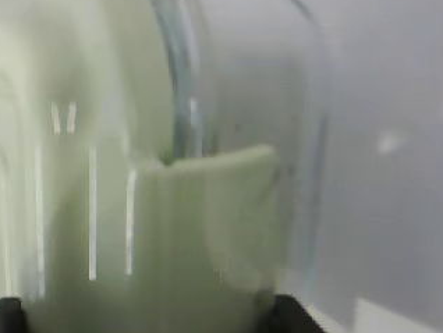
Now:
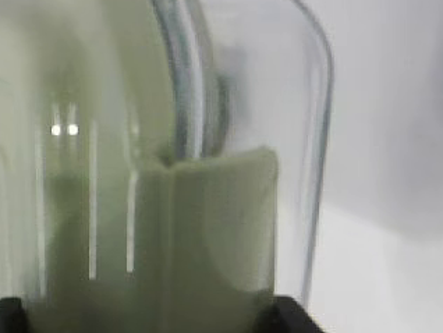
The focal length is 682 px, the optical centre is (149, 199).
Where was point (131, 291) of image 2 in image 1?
moved
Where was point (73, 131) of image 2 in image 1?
moved
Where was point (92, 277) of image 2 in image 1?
moved
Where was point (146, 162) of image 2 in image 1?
moved
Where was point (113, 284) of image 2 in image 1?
moved
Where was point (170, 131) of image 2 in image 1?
moved
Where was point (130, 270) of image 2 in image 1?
moved
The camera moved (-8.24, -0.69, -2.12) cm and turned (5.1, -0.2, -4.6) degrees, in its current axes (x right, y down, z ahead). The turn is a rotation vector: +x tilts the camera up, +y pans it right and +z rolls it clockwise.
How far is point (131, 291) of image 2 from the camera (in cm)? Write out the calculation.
Same point in image 1: it moved, so can't triangulate
Estimated depth ~ 9.6 cm
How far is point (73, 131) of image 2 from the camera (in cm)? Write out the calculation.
Same point in image 1: it moved, so can't triangulate
Estimated depth ~ 9.6 cm
